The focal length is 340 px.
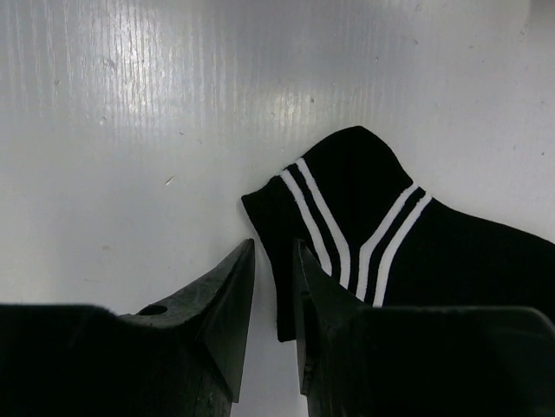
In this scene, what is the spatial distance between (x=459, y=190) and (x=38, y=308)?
17.3 cm

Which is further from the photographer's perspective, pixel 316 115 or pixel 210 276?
pixel 316 115

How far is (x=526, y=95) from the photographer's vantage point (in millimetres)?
166

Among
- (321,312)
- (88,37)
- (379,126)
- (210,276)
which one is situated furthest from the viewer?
(379,126)

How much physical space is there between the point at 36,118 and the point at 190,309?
11.0 cm

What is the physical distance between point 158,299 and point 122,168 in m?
0.058

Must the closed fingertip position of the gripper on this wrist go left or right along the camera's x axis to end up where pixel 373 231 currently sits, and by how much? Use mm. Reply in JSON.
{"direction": "right", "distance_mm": 47}

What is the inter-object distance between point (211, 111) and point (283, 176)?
4.1cm

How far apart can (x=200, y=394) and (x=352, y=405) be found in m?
0.040

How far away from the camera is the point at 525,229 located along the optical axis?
0.579 ft

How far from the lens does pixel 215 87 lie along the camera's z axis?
141 millimetres

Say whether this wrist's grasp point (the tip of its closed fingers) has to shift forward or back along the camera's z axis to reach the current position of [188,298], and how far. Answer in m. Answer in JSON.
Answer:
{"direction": "back", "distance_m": 0.064}

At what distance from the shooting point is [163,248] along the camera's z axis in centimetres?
14.7

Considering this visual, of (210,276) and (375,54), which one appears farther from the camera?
(375,54)

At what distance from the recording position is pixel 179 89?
13.9cm

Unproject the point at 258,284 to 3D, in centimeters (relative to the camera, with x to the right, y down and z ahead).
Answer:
(-1.2, 3.5, 15.6)

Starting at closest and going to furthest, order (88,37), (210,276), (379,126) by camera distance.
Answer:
(210,276) → (88,37) → (379,126)

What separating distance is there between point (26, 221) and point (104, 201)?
3.1 centimetres

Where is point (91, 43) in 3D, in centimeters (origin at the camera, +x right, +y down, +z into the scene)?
(-7.5, -6.3, 13.1)

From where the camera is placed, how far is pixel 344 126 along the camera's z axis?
0.501 ft

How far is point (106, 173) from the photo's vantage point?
0.139 metres

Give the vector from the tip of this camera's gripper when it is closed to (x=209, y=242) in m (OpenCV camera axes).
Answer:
(-0.028, -0.003, 0.001)

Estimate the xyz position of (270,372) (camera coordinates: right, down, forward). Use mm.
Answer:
(-7, 80, 164)

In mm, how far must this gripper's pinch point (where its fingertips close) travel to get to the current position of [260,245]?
7

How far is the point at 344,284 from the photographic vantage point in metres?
0.161

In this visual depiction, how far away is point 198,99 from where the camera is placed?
0.462 feet

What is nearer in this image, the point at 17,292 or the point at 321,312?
the point at 321,312
